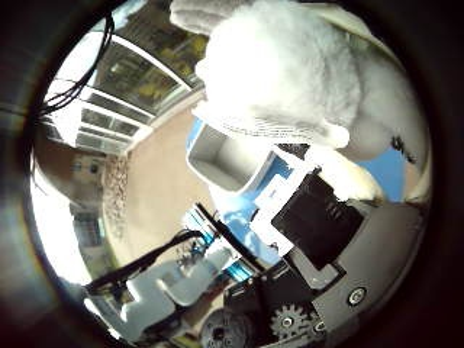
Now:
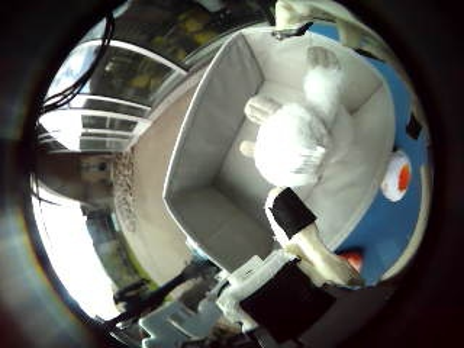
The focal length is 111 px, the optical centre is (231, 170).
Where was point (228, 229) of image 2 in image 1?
[221, 178]
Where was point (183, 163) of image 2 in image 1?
[201, 139]
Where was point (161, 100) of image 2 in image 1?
[165, 111]
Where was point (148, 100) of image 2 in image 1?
[152, 108]
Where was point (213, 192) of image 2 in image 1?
[213, 165]
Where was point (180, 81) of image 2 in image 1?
[184, 96]
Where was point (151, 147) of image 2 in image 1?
[149, 153]
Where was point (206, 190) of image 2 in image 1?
[209, 164]
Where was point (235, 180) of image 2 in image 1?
[227, 158]
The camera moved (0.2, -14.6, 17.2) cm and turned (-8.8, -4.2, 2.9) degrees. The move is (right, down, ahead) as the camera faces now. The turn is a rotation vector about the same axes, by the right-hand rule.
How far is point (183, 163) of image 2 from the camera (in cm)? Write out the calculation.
In image 1: (201, 139)
Lens distortion: small
Without the rotation = (201, 139) rotated by (8.8, 4.2, -2.9) degrees = (206, 122)
Shift in y = 122 - 163 = -41 px
Pixels from centre = 122 - 170 = -48 px
Depth = (focal length * move down - pixels from centre * move ahead) / shift = (111 * (-14.6) - (-48) * 17.2) / (-41) = (-1620.6 - (-825.6)) / (-41) = -795 / (-41) = 19.4 cm
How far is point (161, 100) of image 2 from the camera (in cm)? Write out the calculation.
In image 1: (165, 111)
Lens distortion: too large to triangulate
Estimated depth ~ 149.9 cm
